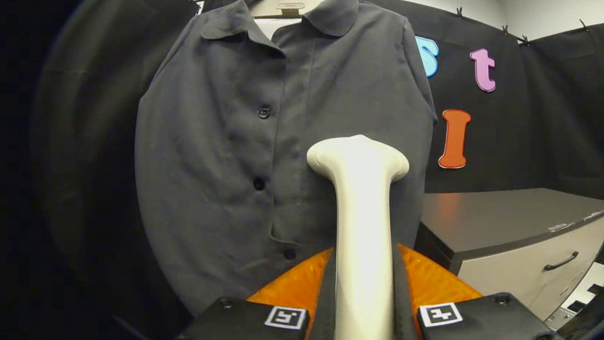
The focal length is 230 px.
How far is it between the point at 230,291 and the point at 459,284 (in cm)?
31.9

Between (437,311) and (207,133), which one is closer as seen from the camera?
(437,311)

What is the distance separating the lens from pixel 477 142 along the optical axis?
0.901 meters

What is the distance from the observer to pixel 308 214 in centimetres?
28.9

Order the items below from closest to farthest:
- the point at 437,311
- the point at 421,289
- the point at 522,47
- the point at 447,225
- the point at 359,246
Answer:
the point at 437,311 → the point at 421,289 → the point at 359,246 → the point at 447,225 → the point at 522,47

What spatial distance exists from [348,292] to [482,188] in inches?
48.11

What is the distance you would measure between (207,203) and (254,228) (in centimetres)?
7.3

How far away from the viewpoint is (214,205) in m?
0.293

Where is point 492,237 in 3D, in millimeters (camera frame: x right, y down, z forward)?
(246, 116, 223)

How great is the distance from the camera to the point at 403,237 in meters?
0.270

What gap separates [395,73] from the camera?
0.286 m

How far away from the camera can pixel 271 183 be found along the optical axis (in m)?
0.289

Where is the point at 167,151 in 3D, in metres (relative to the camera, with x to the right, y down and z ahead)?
(-0.194, -0.024, 0.287)

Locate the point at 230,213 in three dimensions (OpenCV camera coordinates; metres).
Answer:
(-0.096, 0.065, 0.291)

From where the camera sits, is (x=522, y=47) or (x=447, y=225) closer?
(x=447, y=225)

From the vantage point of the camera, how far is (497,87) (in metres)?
0.837

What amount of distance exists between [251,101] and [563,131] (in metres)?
1.446

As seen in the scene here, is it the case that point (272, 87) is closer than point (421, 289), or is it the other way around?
point (421, 289)

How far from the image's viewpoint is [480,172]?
92.1 cm

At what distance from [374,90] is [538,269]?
0.453 m

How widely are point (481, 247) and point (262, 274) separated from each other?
0.936ft

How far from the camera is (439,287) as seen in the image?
8.0 cm

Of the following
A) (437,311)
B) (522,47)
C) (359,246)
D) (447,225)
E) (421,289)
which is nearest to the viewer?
(437,311)
